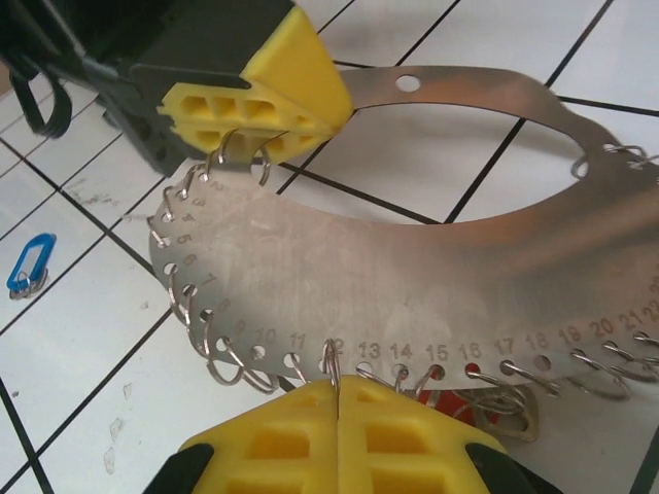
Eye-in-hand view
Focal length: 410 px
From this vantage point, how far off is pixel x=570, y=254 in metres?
about 0.132 m

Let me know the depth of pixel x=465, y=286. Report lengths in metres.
about 0.126 m

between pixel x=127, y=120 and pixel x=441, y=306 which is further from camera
pixel x=127, y=120

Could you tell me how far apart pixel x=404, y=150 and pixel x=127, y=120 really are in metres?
about 0.142 m

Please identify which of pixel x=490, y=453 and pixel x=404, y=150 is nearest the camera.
pixel x=490, y=453

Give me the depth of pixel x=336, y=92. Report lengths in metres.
about 0.142 m

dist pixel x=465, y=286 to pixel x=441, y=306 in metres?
about 0.012 m

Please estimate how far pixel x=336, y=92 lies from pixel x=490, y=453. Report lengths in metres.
about 0.121 m

